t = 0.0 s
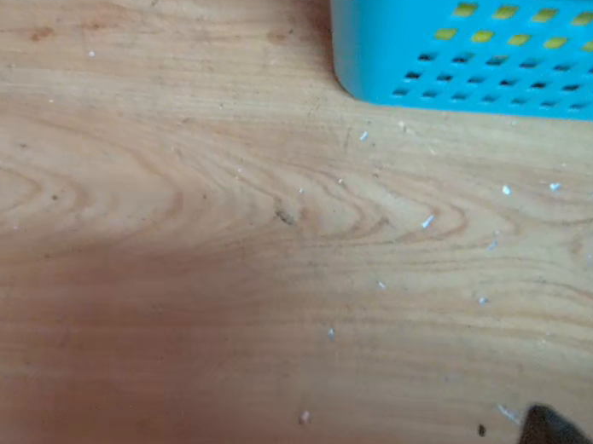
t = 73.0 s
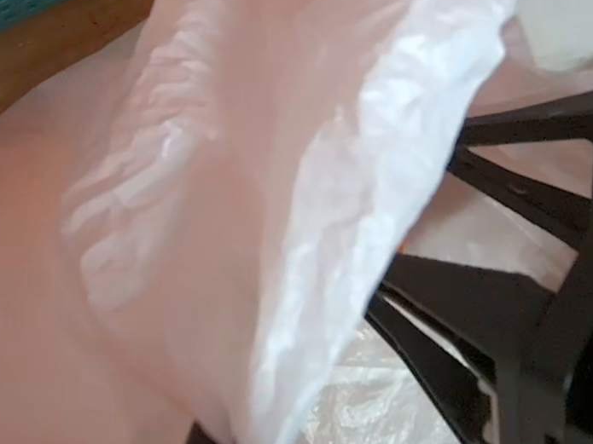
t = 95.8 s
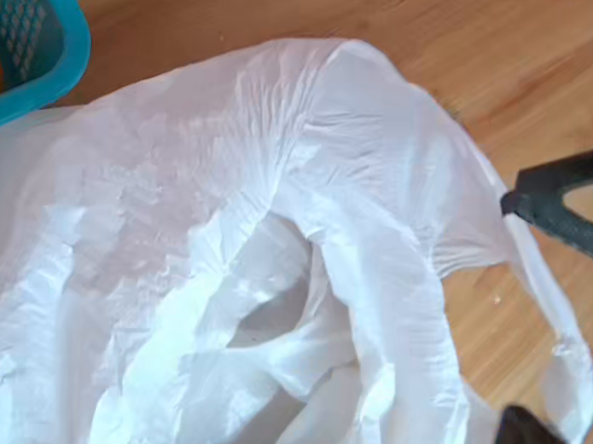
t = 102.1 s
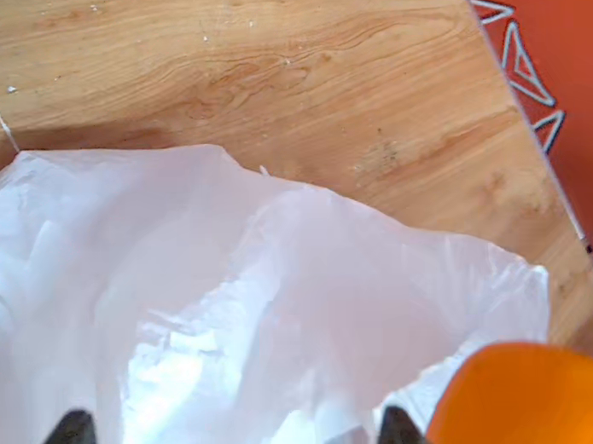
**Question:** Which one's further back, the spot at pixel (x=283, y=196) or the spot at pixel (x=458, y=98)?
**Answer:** The spot at pixel (x=458, y=98)

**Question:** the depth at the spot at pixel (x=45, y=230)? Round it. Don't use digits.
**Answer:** Twenty-nine centimetres

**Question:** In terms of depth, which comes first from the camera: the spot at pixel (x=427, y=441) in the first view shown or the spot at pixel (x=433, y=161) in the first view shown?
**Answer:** The spot at pixel (x=427, y=441) in the first view shown

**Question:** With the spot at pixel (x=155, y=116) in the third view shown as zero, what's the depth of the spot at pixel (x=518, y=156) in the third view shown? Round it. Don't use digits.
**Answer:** Twenty-five centimetres

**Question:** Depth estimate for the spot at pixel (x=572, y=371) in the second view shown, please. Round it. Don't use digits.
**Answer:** Thirteen centimetres

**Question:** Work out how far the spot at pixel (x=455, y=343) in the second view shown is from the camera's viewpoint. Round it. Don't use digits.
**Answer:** Fifteen centimetres

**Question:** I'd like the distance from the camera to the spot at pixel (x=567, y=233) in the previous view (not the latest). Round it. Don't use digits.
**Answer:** Twenty-one centimetres

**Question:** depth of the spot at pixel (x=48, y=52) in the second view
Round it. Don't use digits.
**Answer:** Twenty-seven centimetres

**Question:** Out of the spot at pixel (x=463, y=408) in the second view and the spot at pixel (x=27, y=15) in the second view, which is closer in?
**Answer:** The spot at pixel (x=463, y=408) in the second view

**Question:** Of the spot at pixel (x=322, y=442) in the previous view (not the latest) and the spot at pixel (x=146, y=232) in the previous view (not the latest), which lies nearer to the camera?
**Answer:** The spot at pixel (x=146, y=232) in the previous view (not the latest)

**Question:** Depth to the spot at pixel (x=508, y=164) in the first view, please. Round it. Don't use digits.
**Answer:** Twenty-two centimetres

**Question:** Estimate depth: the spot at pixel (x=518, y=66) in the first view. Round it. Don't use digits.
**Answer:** Eighteen centimetres

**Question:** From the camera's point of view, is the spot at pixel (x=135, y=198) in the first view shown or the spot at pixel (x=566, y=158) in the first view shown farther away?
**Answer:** The spot at pixel (x=566, y=158) in the first view shown

